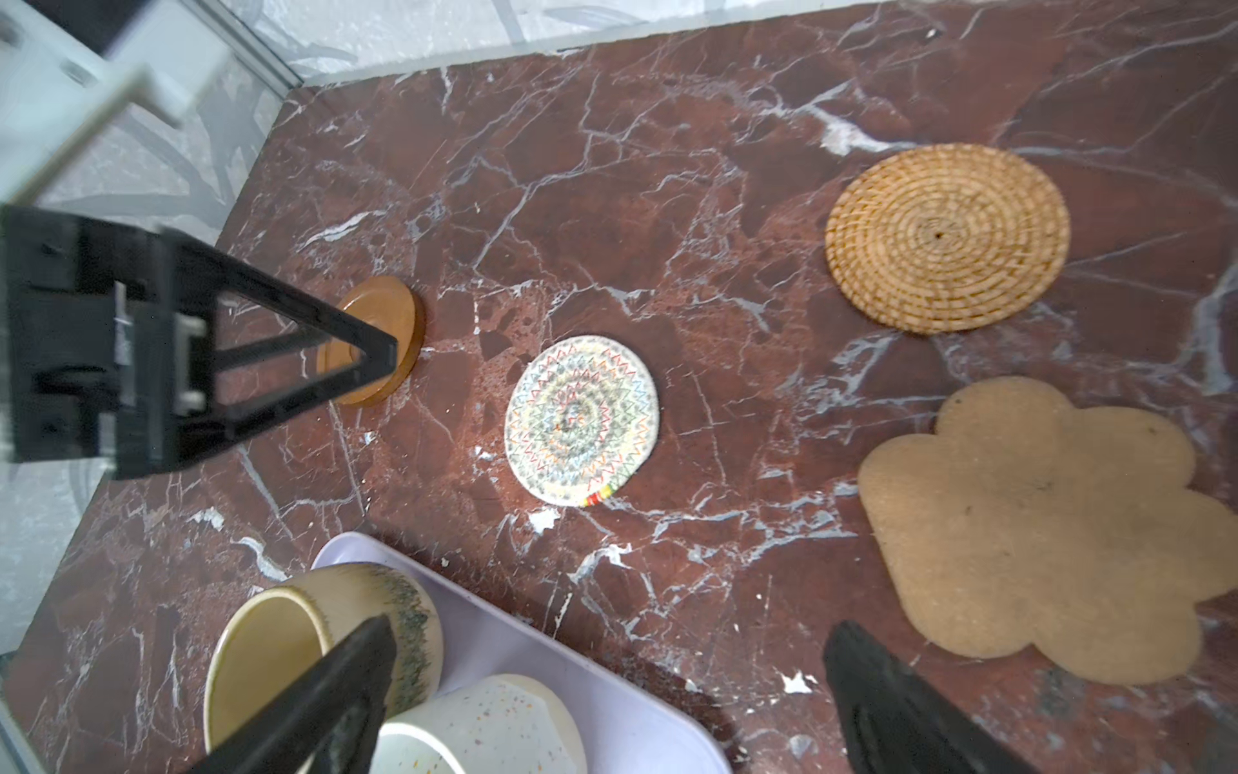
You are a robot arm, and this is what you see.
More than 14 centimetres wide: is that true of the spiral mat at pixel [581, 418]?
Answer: Nope
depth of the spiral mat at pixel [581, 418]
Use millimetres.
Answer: 282 millimetres.
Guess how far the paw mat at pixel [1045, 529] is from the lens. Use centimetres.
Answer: I'd estimate 18.6 centimetres.
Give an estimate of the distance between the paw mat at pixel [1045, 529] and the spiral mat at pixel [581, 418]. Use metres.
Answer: About 0.228 metres, straight-line.
